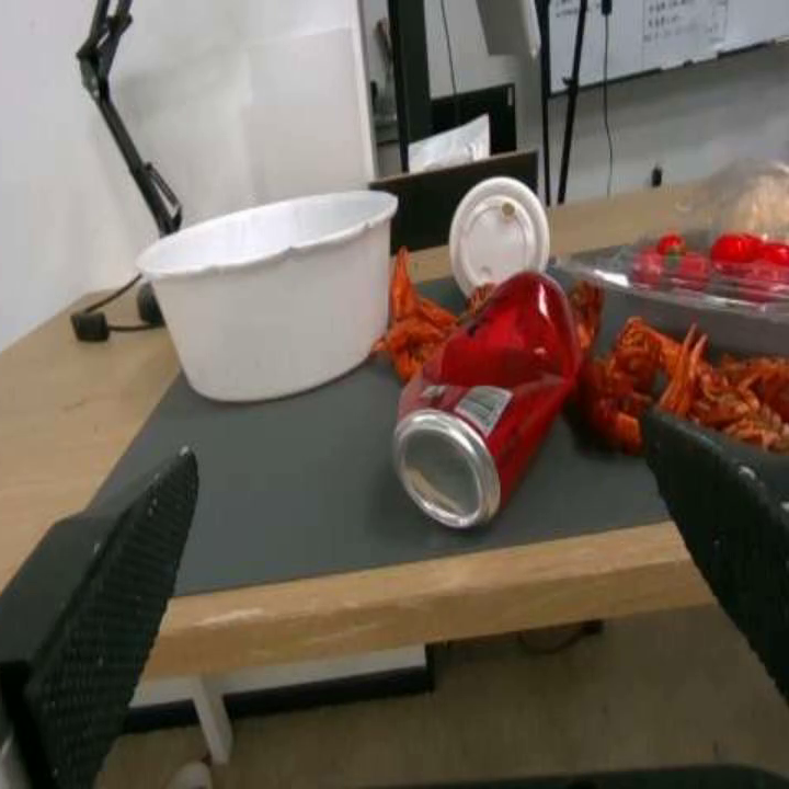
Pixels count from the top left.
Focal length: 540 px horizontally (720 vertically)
Q: Does the crushed red can fit in 0.04 metres of space side to side?
[A] No
[B] Yes
A: [A]
Q: I'd like the distance from the camera to the crushed red can.
[A] 1.024 metres
[B] 0.510 metres
[C] 0.254 metres
[D] 0.127 metres
A: [C]
